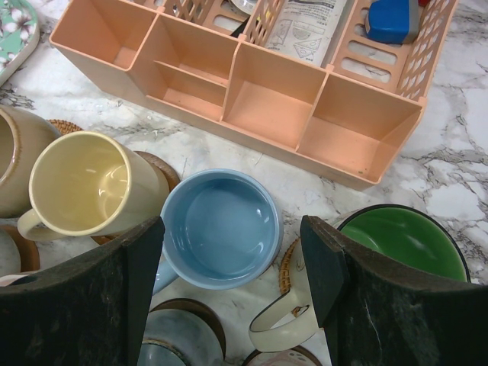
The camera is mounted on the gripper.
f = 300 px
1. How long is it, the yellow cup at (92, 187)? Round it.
11 cm.
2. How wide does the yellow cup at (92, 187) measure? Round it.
8 cm.
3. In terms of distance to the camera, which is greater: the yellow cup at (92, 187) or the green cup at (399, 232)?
The yellow cup.
